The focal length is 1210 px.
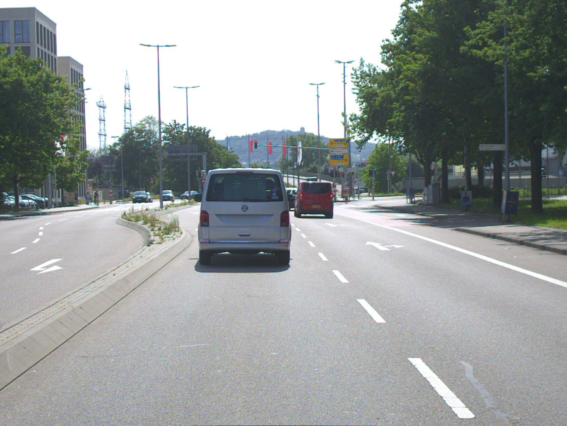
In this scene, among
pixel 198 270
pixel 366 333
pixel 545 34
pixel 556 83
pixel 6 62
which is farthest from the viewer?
pixel 6 62

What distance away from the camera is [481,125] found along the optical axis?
2497 inches

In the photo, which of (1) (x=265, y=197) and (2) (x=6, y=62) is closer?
(1) (x=265, y=197)

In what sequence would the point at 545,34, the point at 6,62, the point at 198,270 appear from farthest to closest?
1. the point at 6,62
2. the point at 545,34
3. the point at 198,270

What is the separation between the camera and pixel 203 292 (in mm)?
18133

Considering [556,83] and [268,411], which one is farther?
[556,83]

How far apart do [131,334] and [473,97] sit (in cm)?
4669

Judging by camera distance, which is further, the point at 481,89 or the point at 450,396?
the point at 481,89

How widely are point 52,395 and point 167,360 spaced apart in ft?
6.55

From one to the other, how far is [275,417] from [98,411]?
124 cm

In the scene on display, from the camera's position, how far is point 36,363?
1041 cm

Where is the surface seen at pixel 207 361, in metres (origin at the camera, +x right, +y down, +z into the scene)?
(-0.69, 1.33, 10.93)

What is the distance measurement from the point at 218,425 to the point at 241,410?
21.2 inches

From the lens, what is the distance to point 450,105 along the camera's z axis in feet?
199

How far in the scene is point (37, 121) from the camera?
78.0 metres

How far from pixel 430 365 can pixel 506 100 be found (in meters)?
44.6

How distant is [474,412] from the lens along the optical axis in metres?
8.57

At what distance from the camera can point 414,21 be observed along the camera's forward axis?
6820 cm

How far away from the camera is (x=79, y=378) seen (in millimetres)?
9927

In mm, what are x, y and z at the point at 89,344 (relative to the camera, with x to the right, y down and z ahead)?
(-1937, 1300, 12094)

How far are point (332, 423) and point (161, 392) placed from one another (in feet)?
5.88

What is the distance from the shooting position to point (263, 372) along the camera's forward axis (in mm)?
10289

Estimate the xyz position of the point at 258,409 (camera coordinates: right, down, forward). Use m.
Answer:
(-0.17, 1.37, 8.55)
